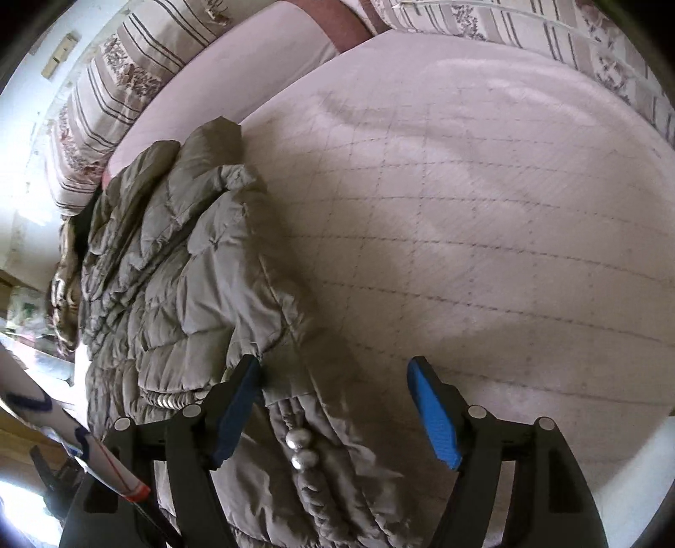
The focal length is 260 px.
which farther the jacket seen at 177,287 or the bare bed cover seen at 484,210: The jacket
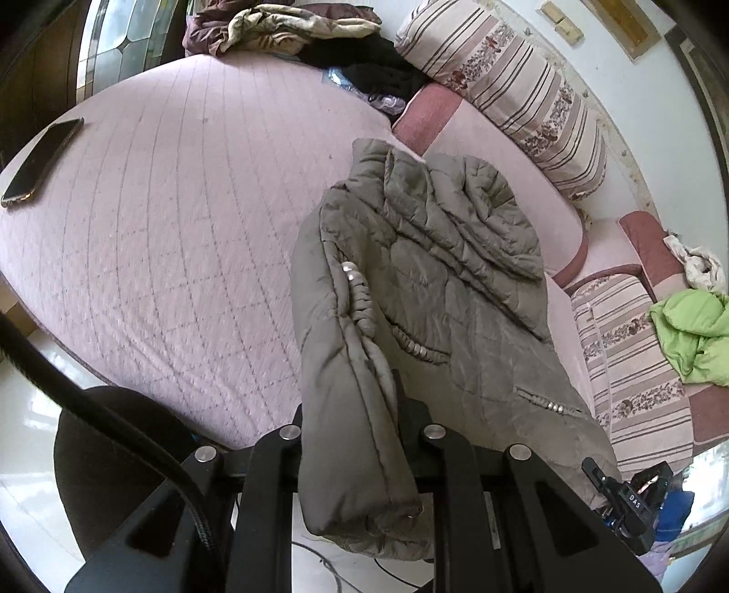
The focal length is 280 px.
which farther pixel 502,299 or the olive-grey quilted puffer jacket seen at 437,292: Pixel 502,299
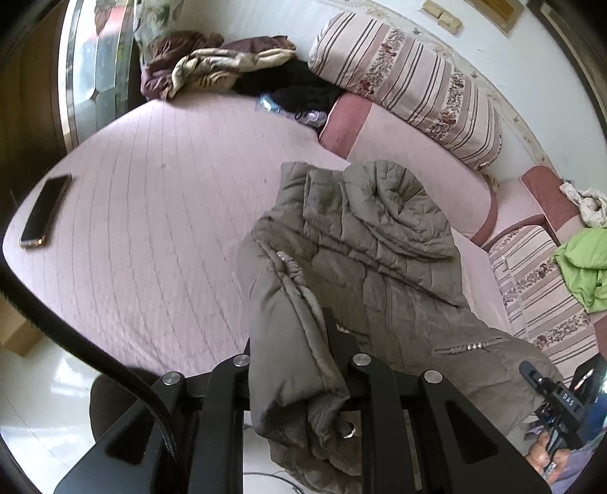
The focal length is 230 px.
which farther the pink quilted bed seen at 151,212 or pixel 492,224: Pixel 492,224
